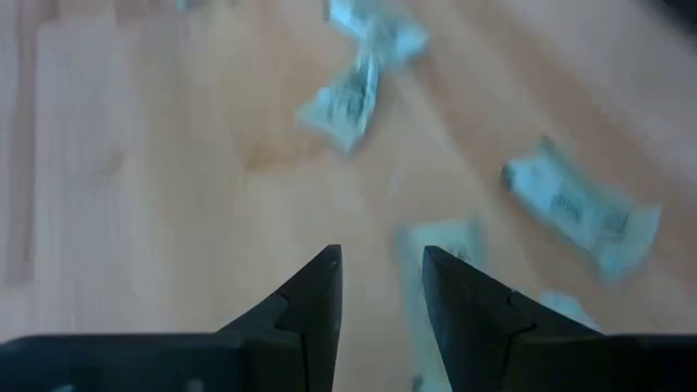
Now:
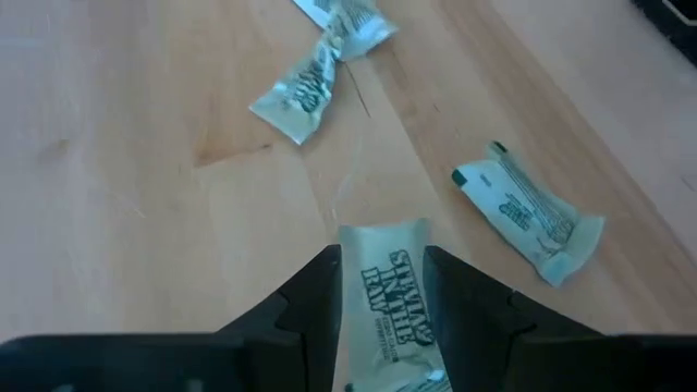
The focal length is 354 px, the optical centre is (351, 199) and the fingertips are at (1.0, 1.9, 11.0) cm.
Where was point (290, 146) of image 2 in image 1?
[337, 152]
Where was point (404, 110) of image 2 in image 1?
[446, 115]
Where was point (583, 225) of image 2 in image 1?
[636, 217]
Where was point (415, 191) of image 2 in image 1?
[463, 190]
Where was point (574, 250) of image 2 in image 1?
[630, 242]
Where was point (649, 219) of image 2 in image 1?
out of view
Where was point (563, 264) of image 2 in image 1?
[620, 255]
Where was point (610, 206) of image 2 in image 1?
[663, 196]
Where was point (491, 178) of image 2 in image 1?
[542, 172]
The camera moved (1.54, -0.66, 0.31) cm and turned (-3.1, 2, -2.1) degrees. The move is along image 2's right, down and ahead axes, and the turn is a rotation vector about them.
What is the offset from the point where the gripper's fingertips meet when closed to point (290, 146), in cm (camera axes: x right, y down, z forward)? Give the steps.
Match in image 1: (337, 152)
Lens distortion: small
Corrected for the turn = (337, 152) rotated by (3.1, -2, 2.1) degrees = (327, 132)
Shift in x = 327 - 290 = 37 px
Pixels from centre = 327 - 351 = -24 px
Depth = (focal length * move right - pixels from centre * move ahead) / shift = (354 * 1.54 - (-24) * 0.31) / 37 = (545.16 - (-7.44)) / 37 = 552.6 / 37 = 14.9 cm
Right of the camera = (x - centre x) * depth / focal length = (290 - 351) * 14.9 / 354 = -2.6 cm
Down from the camera = (y - centre y) * depth / focal length = (146 - 199) * 14.9 / 354 = -2.2 cm
Offset = (right, down, depth) - fingertips = (-2.6, -2.2, 14.9) - (1.0, 1.9, 11.0) = (-3.6, -4.1, 3.9) cm
Would the fingertips close on that exact spot? no
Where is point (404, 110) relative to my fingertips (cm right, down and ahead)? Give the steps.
Match in image 1: (446, 115)
Lens distortion: small
Corrected for the turn = (446, 115) rotated by (3.1, -2, 2.1) degrees = (437, 99)
Shift in x = 437 - 404 = 33 px
Pixels from centre = 437 - 351 = 86 px
Depth = (focal length * move right - pixels from centre * move ahead) / shift = (354 * 1.54 - 86 * 0.31) / 33 = (545.16 - 26.66) / 33 = 518.5 / 33 = 15.7 cm
Right of the camera = (x - centre x) * depth / focal length = (404 - 351) * 15.7 / 354 = 2.4 cm
Down from the camera = (y - centre y) * depth / focal length = (110 - 199) * 15.7 / 354 = -3.9 cm
Offset = (right, down, depth) - fingertips = (2.4, -3.9, 15.7) - (1.0, 1.9, 11.0) = (1.4, -5.8, 4.7) cm
Would the fingertips close on that exact spot? no
